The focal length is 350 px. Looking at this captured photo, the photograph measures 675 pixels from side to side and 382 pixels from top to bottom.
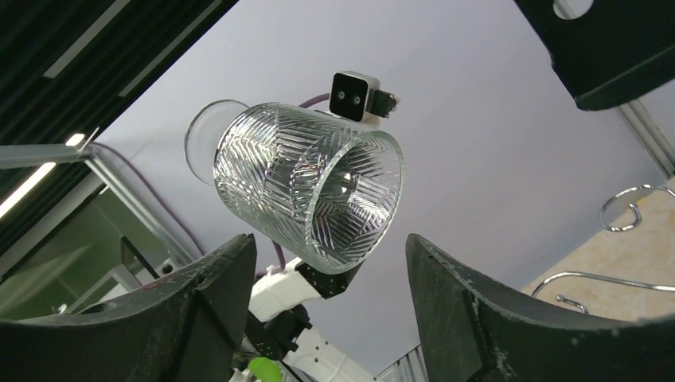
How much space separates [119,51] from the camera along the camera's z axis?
93.19 inches

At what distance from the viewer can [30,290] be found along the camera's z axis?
387.4cm

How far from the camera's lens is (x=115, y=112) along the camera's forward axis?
2.928 meters

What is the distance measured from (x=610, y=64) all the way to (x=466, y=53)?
0.591 metres

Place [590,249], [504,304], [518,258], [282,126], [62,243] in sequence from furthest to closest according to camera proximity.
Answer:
[62,243] > [518,258] > [590,249] > [282,126] > [504,304]

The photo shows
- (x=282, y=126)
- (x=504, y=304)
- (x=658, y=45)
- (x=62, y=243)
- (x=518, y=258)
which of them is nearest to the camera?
(x=504, y=304)

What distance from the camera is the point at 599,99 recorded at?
0.232 meters

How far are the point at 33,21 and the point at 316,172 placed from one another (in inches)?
95.26

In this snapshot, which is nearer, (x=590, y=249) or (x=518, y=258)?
(x=590, y=249)

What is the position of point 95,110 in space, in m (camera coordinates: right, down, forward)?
(-1.931, -0.664, 2.716)

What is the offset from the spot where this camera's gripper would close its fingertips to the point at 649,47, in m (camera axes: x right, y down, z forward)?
(0.200, -0.112, 0.065)

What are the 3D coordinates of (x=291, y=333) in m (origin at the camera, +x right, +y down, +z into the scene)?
(-0.078, 0.235, 0.577)

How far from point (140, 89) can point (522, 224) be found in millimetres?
3150

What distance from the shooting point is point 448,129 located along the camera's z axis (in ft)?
2.606

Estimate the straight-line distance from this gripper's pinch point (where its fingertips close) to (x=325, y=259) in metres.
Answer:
0.008

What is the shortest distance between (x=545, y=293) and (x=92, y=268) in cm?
449.6

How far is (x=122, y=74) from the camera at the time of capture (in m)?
2.586

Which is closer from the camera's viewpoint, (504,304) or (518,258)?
(504,304)

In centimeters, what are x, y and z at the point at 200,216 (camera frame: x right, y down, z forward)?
(-34.2, 5.8, 85.3)

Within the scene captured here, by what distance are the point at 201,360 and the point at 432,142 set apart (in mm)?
773

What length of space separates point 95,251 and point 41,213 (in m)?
0.641

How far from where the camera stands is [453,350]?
0.291 ft

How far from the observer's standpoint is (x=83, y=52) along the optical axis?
2.130m

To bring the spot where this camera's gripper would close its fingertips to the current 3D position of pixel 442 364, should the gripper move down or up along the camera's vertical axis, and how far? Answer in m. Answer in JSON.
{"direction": "down", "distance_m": 0.028}

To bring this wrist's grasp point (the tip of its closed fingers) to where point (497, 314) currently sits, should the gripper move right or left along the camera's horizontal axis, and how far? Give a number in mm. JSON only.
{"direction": "right", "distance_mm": 36}

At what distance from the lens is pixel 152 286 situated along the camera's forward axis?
89 mm

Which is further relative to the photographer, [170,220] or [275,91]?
[170,220]
